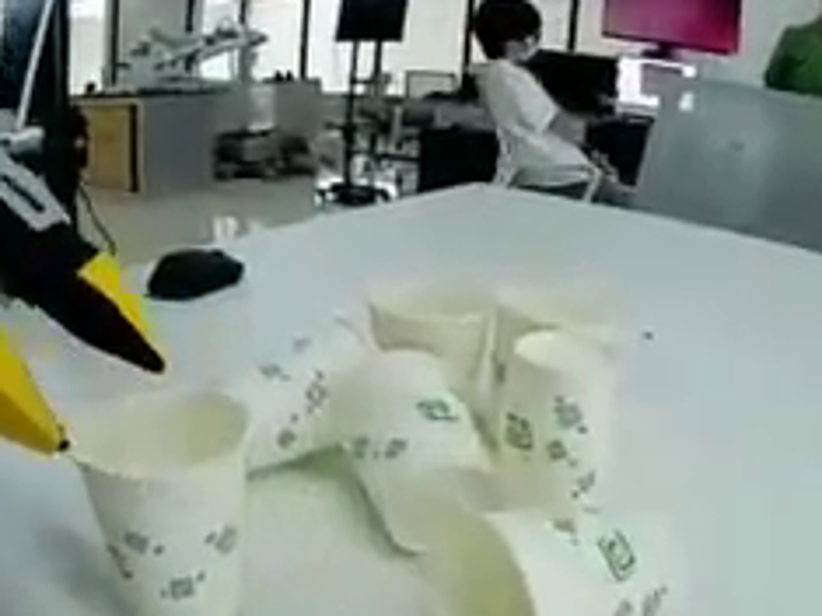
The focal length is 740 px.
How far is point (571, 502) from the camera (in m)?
0.355
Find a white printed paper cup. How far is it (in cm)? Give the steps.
Position in the image: (288, 390)
Endpoints: (282, 351), (327, 442)
Span in the image = sqrt((327 - 282)^2 + (442 - 351)^2) = 102 px
Actual span: about 5.3 cm
Distance = focal length * actual span / span in the image = 740 * 5.3 / 102 = 38.5 cm
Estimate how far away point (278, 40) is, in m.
5.422
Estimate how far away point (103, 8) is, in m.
5.054
